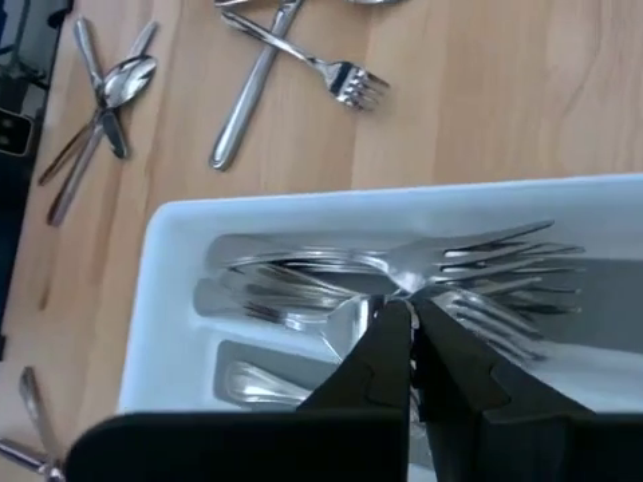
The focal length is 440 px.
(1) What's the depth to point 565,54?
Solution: 6.9 inches
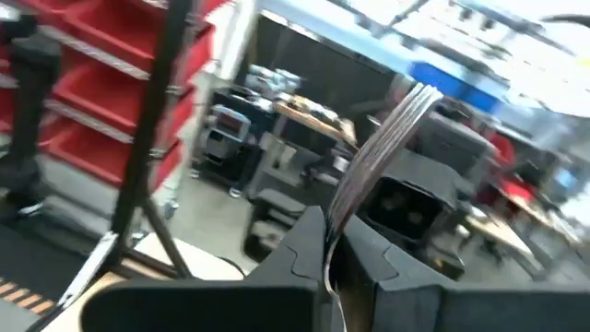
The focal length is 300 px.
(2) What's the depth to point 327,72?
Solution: 137.7 inches
